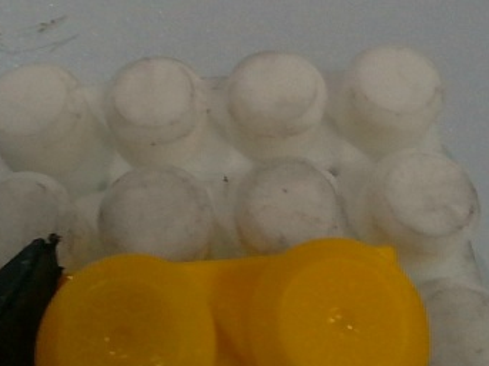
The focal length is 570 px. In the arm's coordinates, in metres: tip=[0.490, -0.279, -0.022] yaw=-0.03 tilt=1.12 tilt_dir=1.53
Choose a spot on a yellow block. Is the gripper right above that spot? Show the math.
Yellow block: at (233, 338)
Going straight down, the gripper lands at: (254, 266)
Gap right in the image: about -0.007 m
Gap up in the image: about -0.021 m
Image right, in the arm's axes = (cos(yaw), sin(yaw)) = (cos(-0.03), sin(-0.03)) = (1.000, -0.030)
Image up, in the arm's axes = (-sin(yaw), cos(yaw)) = (0.030, 1.000)
Move = gap right * image right + gap up * image up = -0.007 * (1.000, -0.030) + (-0.021) * (0.030, 1.000) = (-0.008, -0.021) m
Target = tip + move = (0.490, -0.279) + (-0.008, -0.021) = (0.482, -0.300) m
Length of the move = sqrt((-0.008)^2 + (-0.021)^2) = 0.022 m
Lined up (within 0.02 m)? 0.022 >= 0.02, so no
